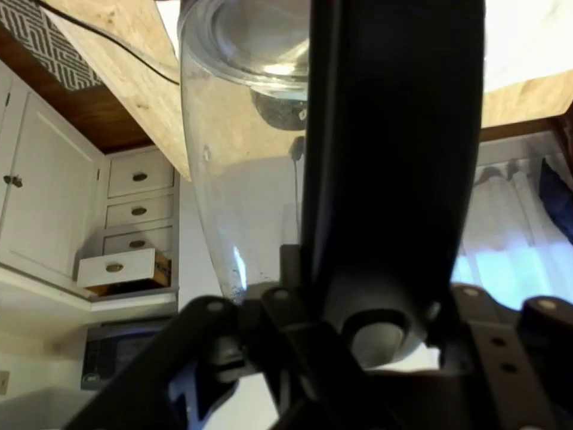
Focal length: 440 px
the surface at x=173, y=355 z distance from camera (cm) = 10
the surface at x=507, y=232 z distance from camera (cm) = 229
the surface at x=23, y=343 z distance from camera (cm) = 201
the surface at x=162, y=177 z distance from camera (cm) = 216
the surface at x=134, y=343 z distance from camera (cm) = 188
the surface at x=378, y=353 z distance from camera (cm) = 13
the surface at x=384, y=350 camera depth (cm) = 13
